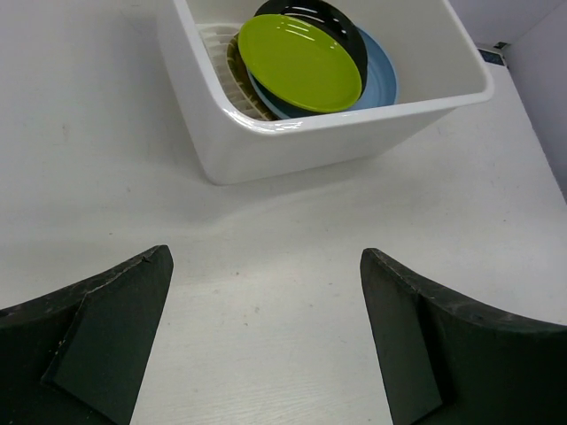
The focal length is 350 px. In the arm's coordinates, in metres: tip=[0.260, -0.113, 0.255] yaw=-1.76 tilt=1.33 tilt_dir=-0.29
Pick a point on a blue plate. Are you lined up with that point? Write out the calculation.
Blue plate: at (381, 92)
Spot straight below the gripper: (182, 322)
Offset right in the picture ≈ 0.206 m
Offset up in the picture ≈ 0.287 m
Picture right, in the arm's axes = (cos(yaw), sin(yaw)) = (cos(-1.76), sin(-1.76)) = (-0.188, -0.982)
Picture up, in the arm's axes = (-sin(yaw), cos(yaw)) = (0.982, -0.188)
Move = offset right · picture right + offset up · picture up = 0.206 · (-0.188, -0.982) + 0.287 · (0.982, -0.188) = (0.243, -0.256) m
Goal = tip + move = (0.260, -0.113) + (0.243, -0.256) = (0.503, -0.369) m
Length of the move = √(0.243² + (-0.256)²) = 0.353 m
Lined up (within 0.02 m)? 0.353 ≥ 0.02, so no
